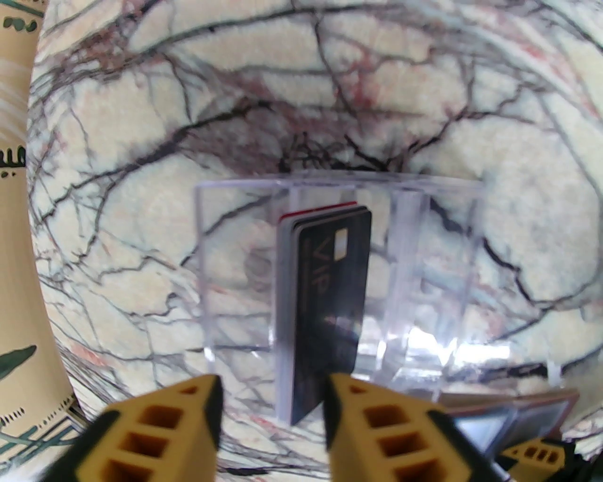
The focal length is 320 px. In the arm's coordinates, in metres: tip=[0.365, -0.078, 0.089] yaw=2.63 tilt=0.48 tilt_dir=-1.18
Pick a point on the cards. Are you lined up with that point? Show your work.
Cards: pixel (324, 302)
Spot straight below the gripper: (272, 354)
Error right in the picture ≈ 0.015 m
Error up in the picture ≈ 0.016 m
Picture right, in the arm's axes = (cos(yaw), sin(yaw)) = (cos(2.63), sin(2.63)) = (-0.872, 0.490)
Picture up, in the arm's axes = (-sin(yaw), cos(yaw)) = (-0.490, -0.872)
Move = error right × picture right + error up × picture up = 0.015 × (-0.872, 0.490) + 0.016 × (-0.490, -0.872) = (-0.021, -0.007) m
Goal = tip + move = (0.365, -0.078) + (-0.021, -0.007) = (0.344, -0.085) m
Distance to move = √((-0.021)² + (-0.007)²) = 0.022 m
Lined up (within 0.02 m)? 0.022 ≥ 0.02, so no
